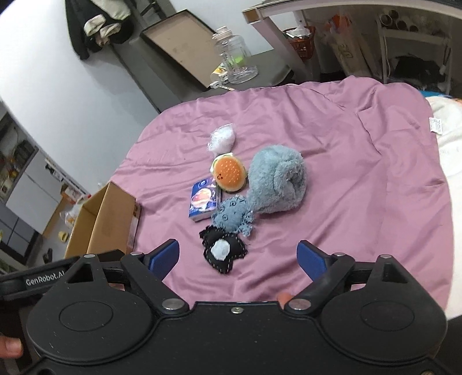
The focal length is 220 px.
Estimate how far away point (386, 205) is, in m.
0.228
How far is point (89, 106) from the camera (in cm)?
124.5
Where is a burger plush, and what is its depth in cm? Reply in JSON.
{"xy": [229, 173], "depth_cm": 34.3}
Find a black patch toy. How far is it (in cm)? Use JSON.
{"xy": [224, 251], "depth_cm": 28.2}
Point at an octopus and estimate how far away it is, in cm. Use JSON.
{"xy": [234, 215], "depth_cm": 30.9}
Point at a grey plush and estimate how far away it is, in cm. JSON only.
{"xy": [277, 185], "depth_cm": 25.9}
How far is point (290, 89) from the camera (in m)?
0.471
